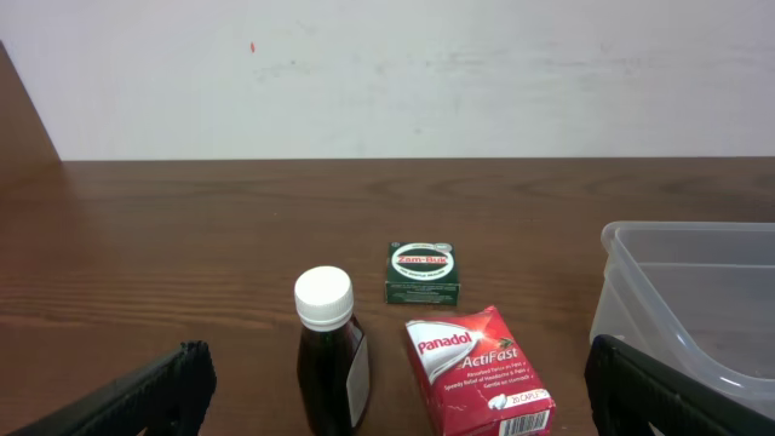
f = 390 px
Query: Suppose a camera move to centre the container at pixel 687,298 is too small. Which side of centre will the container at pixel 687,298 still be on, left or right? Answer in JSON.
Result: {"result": "right"}
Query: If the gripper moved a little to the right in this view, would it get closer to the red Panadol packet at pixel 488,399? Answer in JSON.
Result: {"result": "yes"}
